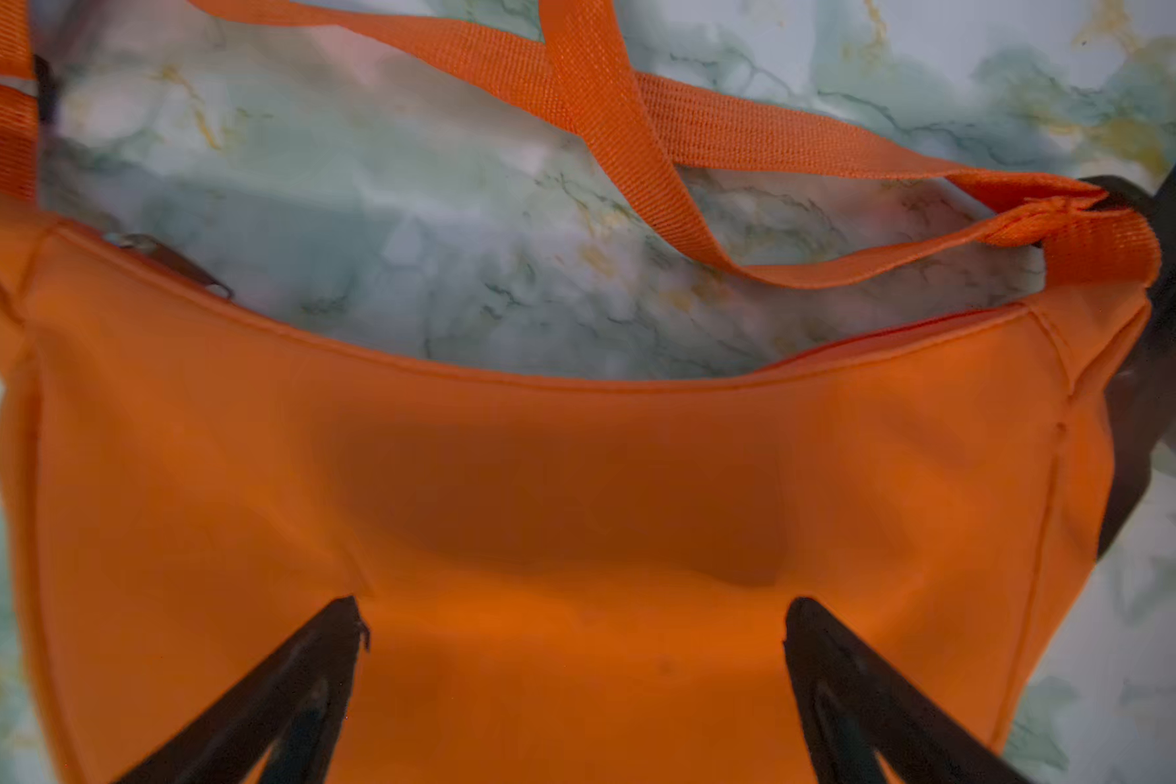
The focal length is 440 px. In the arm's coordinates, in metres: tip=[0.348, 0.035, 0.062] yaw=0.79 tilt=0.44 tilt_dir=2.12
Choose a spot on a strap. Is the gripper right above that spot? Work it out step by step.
Strap: at (650, 124)
Spot straight below the gripper: (547, 529)
Offset right in the picture ≈ 0.028 m
Offset up in the picture ≈ 0.114 m
Picture right, in the arm's axes = (cos(yaw), sin(yaw)) = (cos(0.79), sin(0.79)) = (0.704, 0.710)
Picture up, in the arm's axes = (-sin(yaw), cos(yaw)) = (-0.710, 0.704)
Move = offset right × picture right + offset up × picture up = 0.028 × (0.704, 0.710) + 0.114 × (-0.710, 0.704) = (-0.061, 0.100) m
Target = tip + move = (0.348, 0.035) + (-0.061, 0.100) = (0.287, 0.135) m
Distance to move = √((-0.061)² + 0.100²) = 0.117 m
Lined up (within 0.02 m)? 0.117 ≥ 0.02, so no
